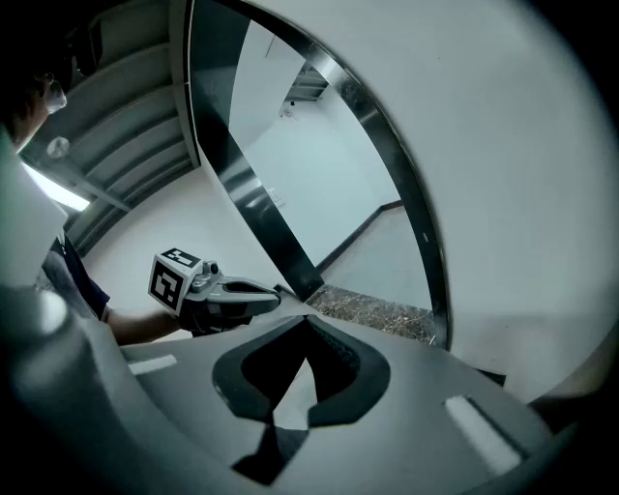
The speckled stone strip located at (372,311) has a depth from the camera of 113.7 centimeters.
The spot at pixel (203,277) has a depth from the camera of 18.4 centimeters.
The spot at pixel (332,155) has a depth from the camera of 275.9 centimeters.
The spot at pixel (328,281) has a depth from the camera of 199.4 centimeters.
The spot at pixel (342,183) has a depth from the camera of 279.6 centimeters.
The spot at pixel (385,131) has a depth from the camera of 22.5 centimeters.
